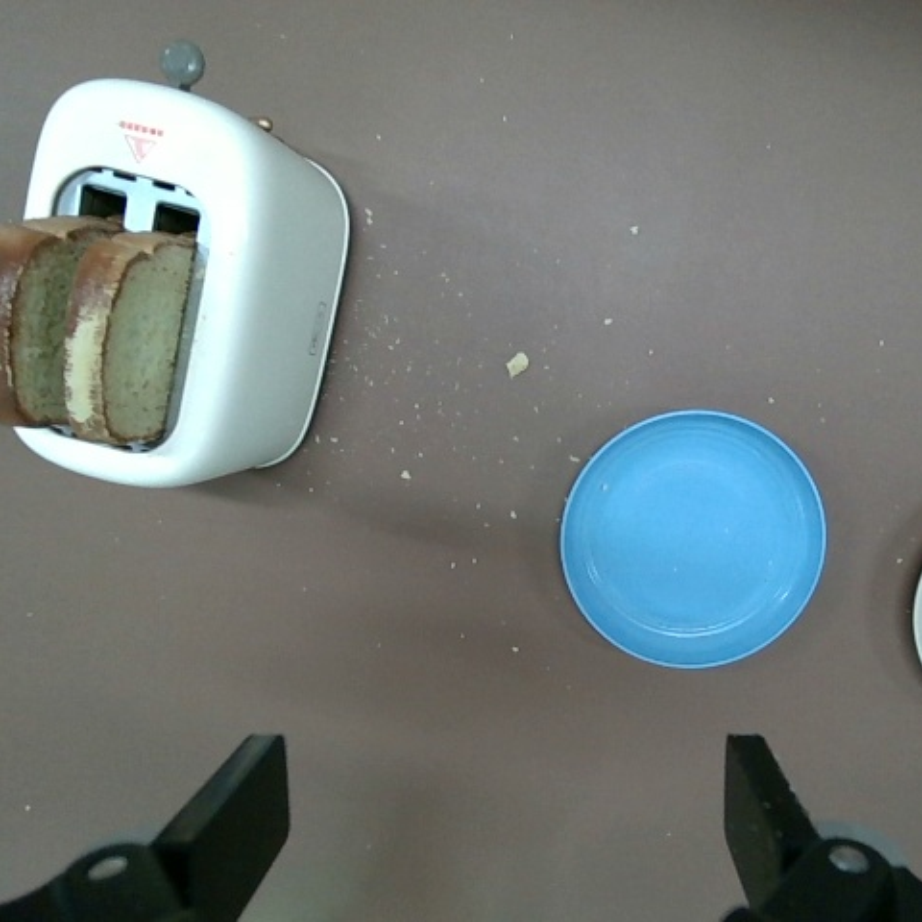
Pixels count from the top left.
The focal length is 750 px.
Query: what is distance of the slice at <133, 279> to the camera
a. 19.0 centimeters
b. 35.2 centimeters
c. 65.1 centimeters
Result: b.
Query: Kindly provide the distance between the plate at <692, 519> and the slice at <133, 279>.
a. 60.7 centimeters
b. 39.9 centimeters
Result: b.
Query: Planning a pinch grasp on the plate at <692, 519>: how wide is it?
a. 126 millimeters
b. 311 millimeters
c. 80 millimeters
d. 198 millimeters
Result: d.
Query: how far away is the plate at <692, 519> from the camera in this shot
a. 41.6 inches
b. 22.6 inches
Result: b.
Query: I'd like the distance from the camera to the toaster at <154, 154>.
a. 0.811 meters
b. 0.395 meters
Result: b.
